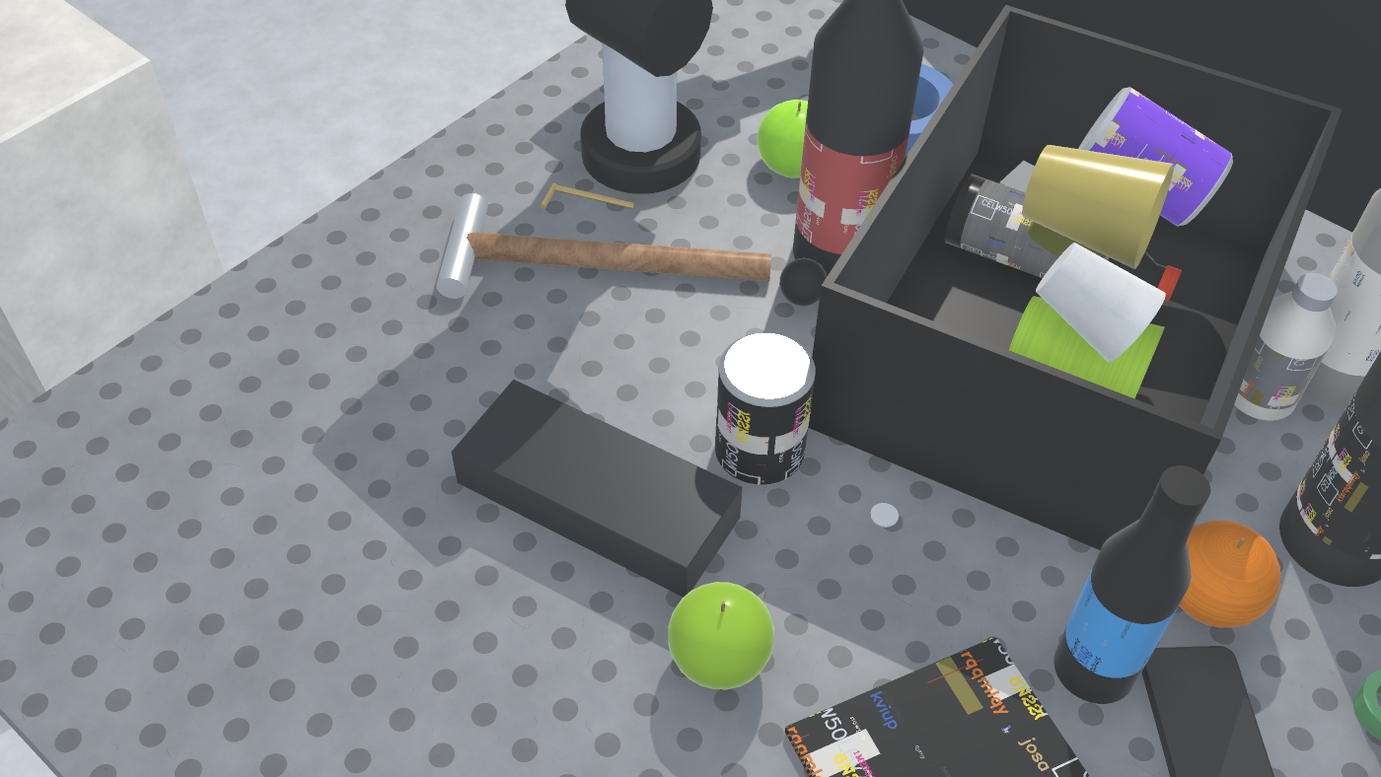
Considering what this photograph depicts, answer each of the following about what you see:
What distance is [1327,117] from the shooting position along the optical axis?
1.185 m

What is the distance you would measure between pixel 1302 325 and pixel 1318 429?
0.119 m

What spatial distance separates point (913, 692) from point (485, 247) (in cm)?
55.6

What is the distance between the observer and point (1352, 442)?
99.5 cm

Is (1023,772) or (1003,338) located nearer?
(1023,772)

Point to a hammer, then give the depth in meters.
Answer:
(579, 253), 1.265 meters

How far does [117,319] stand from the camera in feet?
5.197

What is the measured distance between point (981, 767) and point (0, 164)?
42.19 inches

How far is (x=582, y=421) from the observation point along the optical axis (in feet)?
3.660

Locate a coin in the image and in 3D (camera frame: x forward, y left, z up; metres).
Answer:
(884, 515), at (1.113, -0.154, -0.101)

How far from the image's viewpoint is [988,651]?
1.029 meters

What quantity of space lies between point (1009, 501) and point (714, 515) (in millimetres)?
240

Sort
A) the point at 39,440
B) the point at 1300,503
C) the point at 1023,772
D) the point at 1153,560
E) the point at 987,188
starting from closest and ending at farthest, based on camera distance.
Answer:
the point at 1153,560, the point at 1023,772, the point at 1300,503, the point at 39,440, the point at 987,188

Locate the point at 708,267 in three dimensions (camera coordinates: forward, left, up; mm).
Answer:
(1261, -16, 109)

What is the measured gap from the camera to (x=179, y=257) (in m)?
1.607

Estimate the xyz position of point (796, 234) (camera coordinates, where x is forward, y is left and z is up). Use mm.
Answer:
(1274, -97, 141)

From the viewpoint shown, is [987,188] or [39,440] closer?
[39,440]

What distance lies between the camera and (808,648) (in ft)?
3.409

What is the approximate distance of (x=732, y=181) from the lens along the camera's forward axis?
136.1cm
